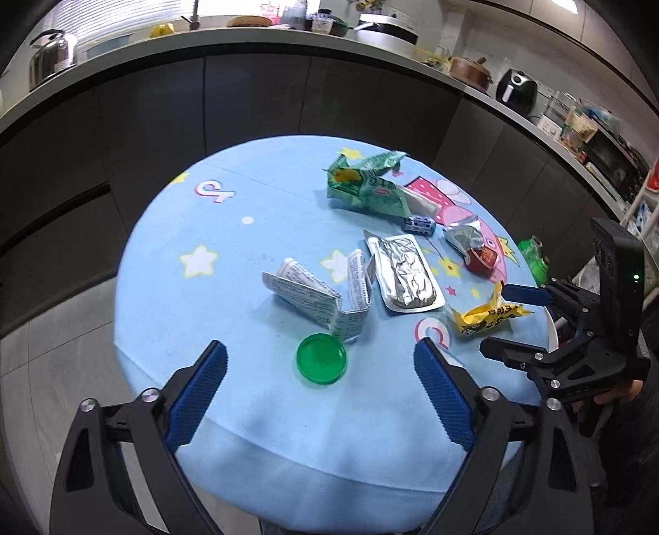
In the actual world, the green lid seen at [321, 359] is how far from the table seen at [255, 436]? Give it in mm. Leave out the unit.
73
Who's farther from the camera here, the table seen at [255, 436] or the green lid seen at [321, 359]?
green lid
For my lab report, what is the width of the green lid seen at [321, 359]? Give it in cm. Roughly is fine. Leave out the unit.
4
